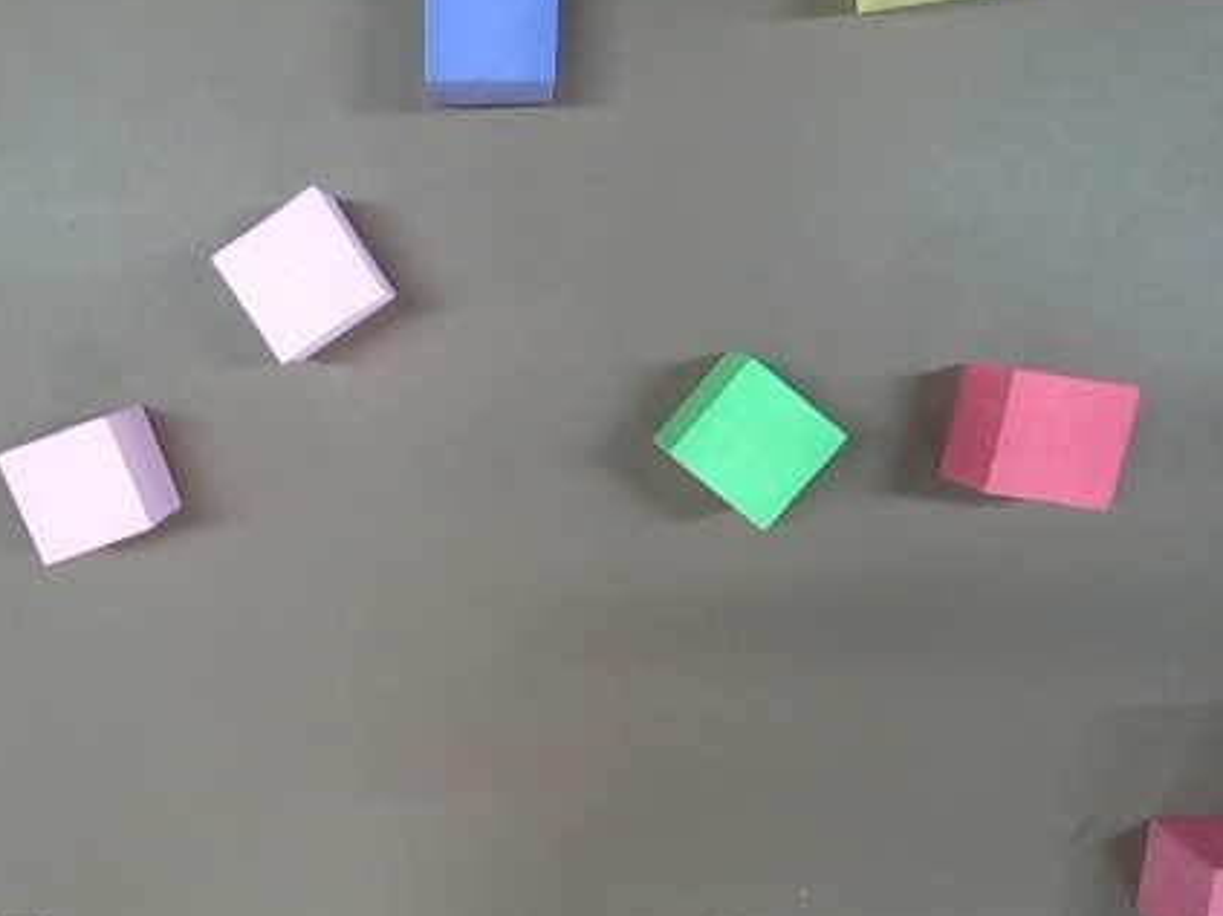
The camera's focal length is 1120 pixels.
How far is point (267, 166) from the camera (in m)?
0.576
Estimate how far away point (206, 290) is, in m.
0.592
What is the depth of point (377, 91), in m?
0.565
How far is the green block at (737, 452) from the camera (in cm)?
52.6
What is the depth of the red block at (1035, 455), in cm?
52.9
